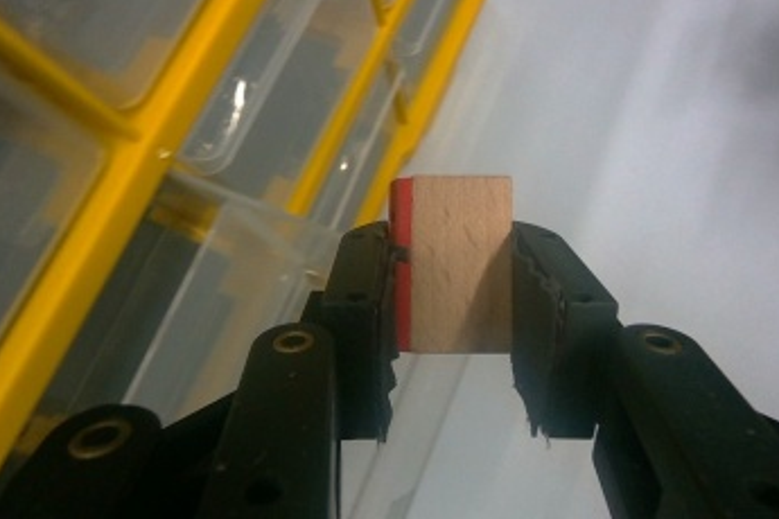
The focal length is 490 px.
| grip width for the wooden block (m) | 0.018 |
| the wooden block measured length (m) | 0.030 |
